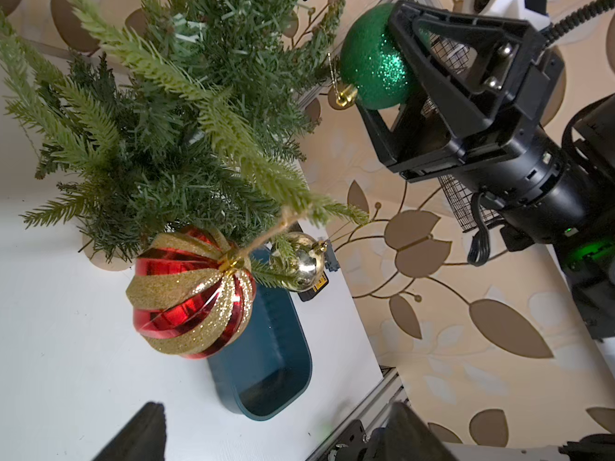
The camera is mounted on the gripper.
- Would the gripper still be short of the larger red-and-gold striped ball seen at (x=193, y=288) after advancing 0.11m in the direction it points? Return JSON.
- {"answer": false}
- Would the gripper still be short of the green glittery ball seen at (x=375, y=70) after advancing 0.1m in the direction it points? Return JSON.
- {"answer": true}
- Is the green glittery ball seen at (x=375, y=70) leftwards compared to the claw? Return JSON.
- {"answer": false}
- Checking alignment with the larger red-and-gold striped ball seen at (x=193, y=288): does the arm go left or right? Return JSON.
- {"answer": "left"}
